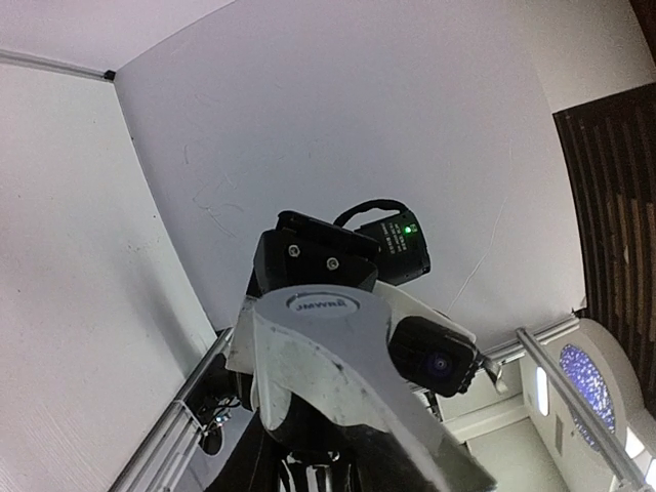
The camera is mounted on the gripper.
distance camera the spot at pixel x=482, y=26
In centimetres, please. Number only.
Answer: 62.8
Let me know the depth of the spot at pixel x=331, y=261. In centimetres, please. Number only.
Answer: 18.4
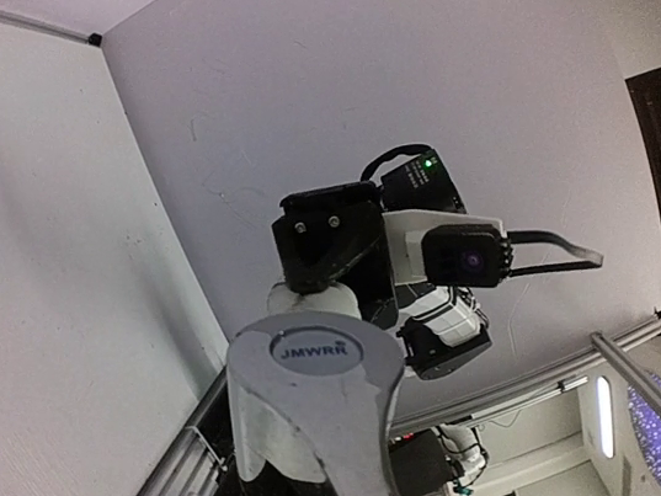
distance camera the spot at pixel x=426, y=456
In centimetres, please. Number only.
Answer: 144.3
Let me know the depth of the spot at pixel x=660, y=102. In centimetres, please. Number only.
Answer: 168.7
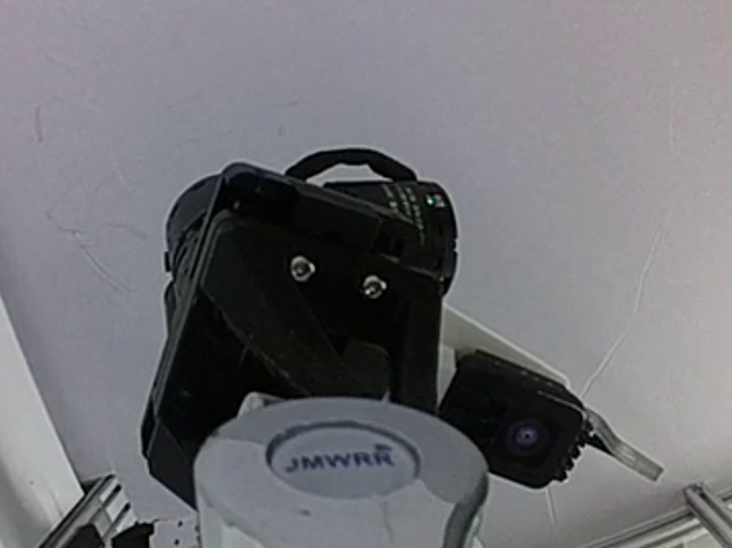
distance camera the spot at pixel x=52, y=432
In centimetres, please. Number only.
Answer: 76.9
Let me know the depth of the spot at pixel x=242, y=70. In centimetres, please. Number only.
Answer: 76.1
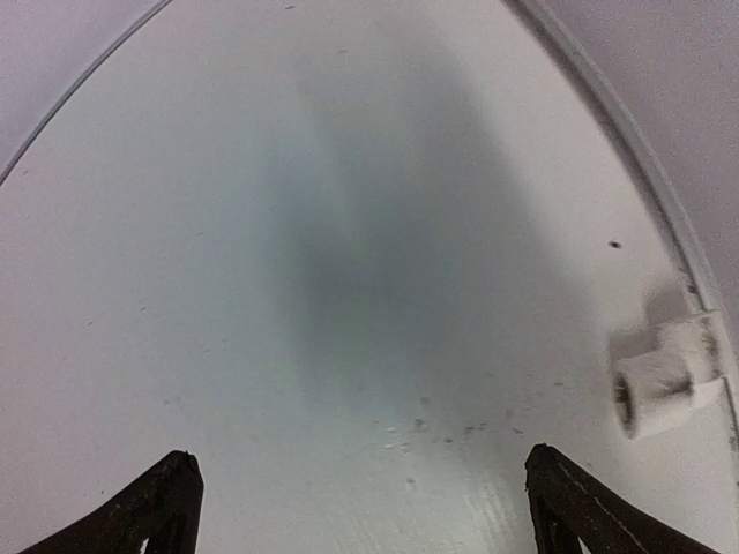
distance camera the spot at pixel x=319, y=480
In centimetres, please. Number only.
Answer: 20.6
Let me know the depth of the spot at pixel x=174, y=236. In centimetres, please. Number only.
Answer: 25.0
